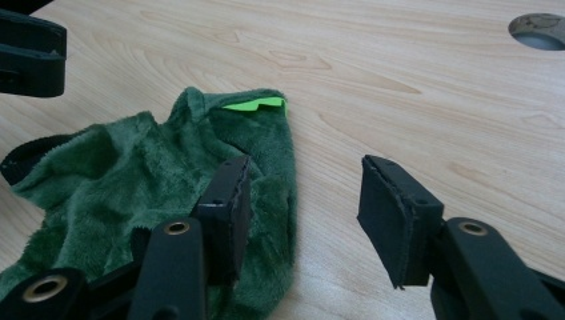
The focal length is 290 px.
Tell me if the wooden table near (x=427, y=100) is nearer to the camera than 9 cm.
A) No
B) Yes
A
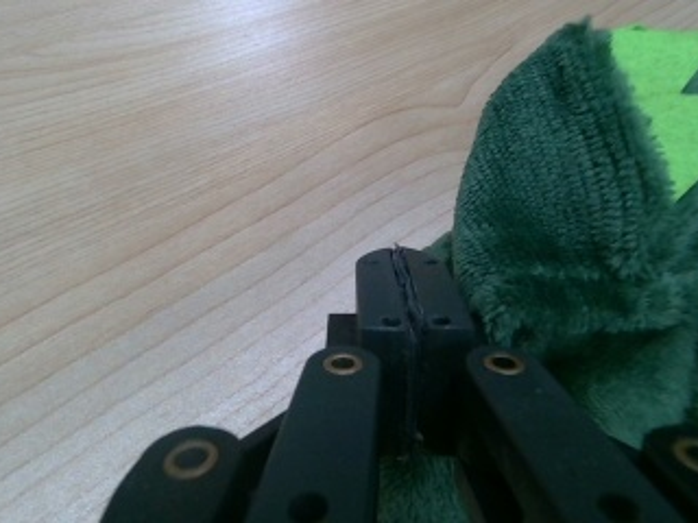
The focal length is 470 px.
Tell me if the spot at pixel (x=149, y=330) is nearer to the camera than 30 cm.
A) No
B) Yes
B
